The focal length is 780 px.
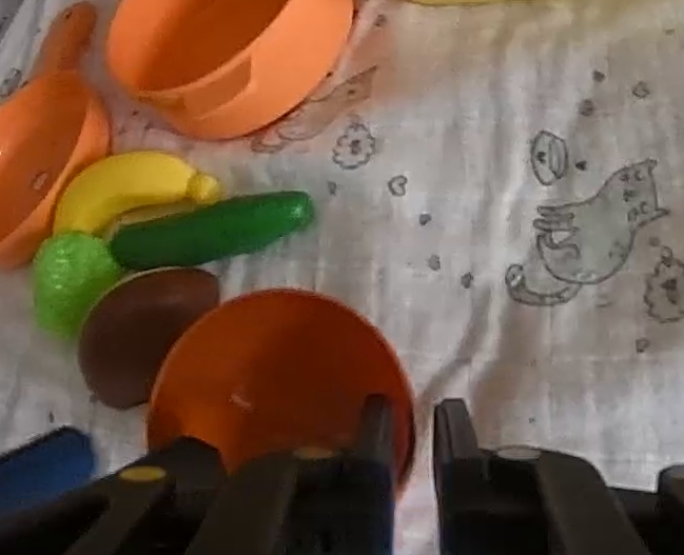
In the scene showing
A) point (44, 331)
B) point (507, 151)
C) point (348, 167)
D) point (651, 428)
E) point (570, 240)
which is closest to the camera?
point (651, 428)

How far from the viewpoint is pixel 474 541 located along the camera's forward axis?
0.098 meters

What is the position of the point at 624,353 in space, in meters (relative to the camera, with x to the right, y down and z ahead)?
(0.068, 0.019, 0.180)

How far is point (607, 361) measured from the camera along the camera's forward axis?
18.1 centimetres

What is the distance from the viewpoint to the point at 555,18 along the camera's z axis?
0.227 meters

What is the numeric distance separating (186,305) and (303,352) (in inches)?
3.18

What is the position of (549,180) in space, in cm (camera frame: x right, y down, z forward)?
(5.7, -2.6, 20.9)

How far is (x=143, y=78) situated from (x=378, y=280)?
0.422 feet

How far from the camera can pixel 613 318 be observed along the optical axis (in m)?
0.185

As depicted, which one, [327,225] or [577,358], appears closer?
[577,358]

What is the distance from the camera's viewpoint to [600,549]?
0.234 feet

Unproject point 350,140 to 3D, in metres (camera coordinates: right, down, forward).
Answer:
(0.002, -0.043, 0.244)

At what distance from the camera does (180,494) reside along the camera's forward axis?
91 mm

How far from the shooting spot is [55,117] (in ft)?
1.070

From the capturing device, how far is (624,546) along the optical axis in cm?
7.2

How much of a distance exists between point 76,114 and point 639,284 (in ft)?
0.775

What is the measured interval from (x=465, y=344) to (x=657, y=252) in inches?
2.16

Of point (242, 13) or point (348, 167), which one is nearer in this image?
point (348, 167)

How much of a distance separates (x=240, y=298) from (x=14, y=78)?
0.268 meters

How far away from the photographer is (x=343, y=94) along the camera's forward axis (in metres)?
0.257

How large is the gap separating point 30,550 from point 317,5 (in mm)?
208

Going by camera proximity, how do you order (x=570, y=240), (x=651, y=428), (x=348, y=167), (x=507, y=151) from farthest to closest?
(x=348, y=167)
(x=507, y=151)
(x=570, y=240)
(x=651, y=428)
